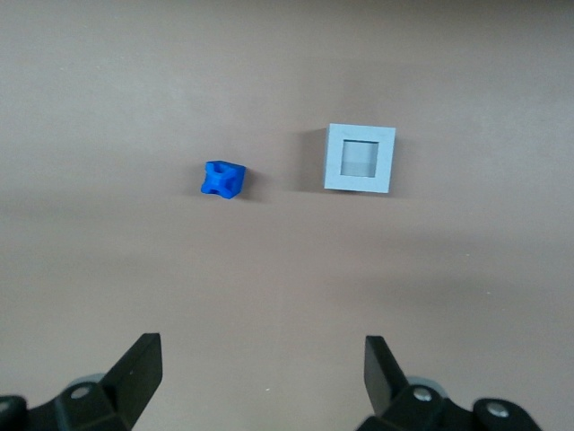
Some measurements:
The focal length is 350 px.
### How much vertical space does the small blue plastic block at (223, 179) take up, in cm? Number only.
9.4

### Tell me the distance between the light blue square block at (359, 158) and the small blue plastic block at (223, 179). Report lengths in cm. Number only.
19.3

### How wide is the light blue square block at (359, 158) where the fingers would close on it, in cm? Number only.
9.2

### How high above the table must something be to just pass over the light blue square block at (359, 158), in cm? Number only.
7.3

